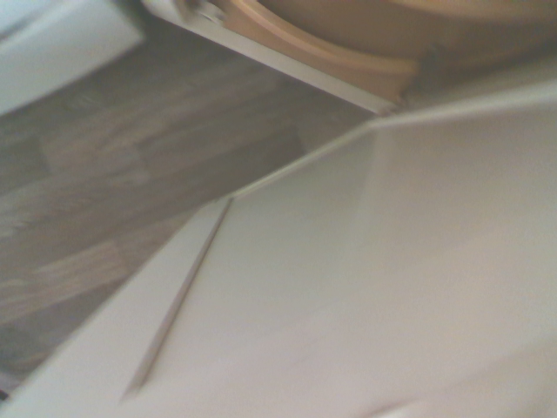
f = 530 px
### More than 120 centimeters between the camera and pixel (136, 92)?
No

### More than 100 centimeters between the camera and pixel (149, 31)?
No

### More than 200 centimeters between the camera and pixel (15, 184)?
No

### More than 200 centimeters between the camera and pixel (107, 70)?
No

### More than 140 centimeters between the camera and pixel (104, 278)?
No

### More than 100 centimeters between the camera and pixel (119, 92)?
No

